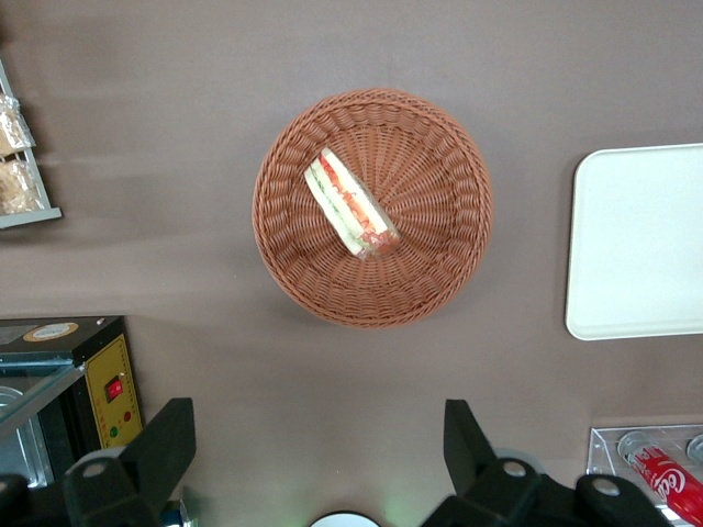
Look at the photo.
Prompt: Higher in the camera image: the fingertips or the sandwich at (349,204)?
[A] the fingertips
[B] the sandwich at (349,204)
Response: B

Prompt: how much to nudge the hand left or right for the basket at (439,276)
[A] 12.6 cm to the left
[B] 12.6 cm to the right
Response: B

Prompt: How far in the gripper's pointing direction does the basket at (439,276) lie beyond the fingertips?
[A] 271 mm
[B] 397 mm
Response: B

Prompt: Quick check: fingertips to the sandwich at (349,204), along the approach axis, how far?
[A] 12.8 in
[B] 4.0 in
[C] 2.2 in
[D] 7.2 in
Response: A

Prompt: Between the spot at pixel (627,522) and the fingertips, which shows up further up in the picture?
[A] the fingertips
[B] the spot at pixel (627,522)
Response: A

